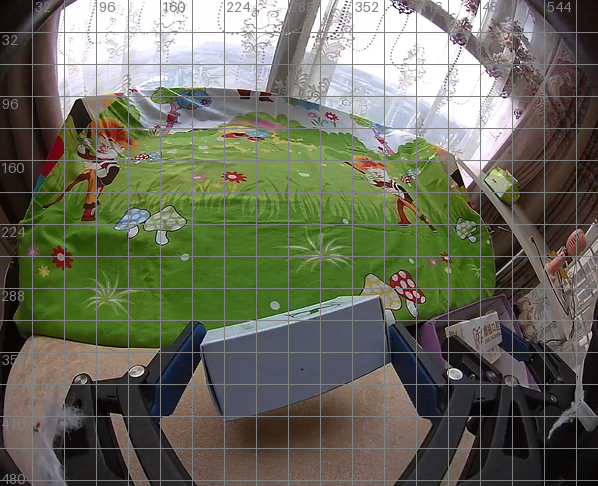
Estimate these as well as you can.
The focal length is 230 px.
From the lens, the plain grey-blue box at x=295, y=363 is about 9 cm away.
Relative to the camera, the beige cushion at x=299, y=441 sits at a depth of 12 cm.
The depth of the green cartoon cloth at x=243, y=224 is 29 cm.
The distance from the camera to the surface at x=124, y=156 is 32 cm.
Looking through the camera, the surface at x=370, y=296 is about 11 cm away.
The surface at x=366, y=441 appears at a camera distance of 12 cm.
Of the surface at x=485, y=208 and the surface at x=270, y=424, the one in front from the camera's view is the surface at x=270, y=424.
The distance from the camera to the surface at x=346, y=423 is 13 cm.
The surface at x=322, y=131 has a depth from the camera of 56 cm.
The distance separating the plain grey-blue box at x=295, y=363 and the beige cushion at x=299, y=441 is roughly 9 cm.
